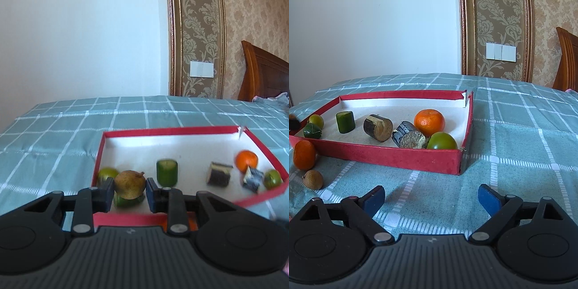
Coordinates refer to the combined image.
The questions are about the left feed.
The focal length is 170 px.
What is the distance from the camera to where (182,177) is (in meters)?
0.26

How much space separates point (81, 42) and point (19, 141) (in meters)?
0.58

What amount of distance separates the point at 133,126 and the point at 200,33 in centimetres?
72.4

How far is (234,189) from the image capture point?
228 millimetres

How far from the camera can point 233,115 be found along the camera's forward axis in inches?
19.52

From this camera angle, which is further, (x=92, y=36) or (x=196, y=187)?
(x=92, y=36)

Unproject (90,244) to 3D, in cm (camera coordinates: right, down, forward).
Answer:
(-1.9, 3.7, 5.0)

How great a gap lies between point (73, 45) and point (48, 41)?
13.0 cm

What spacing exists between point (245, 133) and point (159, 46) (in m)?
0.69

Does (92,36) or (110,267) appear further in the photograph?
(92,36)

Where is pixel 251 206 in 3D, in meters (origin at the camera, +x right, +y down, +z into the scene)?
(0.161, 0.092, 0.196)

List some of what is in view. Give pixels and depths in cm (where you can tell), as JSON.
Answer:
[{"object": "small yellow-brown pear", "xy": [129, 184]}, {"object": "wooden headboard", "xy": [269, 73]}, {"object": "red box", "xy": [266, 153], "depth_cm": 26.4}]

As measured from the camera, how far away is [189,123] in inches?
16.94

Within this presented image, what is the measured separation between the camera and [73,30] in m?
0.60

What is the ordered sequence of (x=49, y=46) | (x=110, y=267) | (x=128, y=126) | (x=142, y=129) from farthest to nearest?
1. (x=49, y=46)
2. (x=128, y=126)
3. (x=142, y=129)
4. (x=110, y=267)

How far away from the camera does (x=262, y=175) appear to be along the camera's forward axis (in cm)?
20.5

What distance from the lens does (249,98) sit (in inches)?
38.23

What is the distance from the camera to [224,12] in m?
0.69
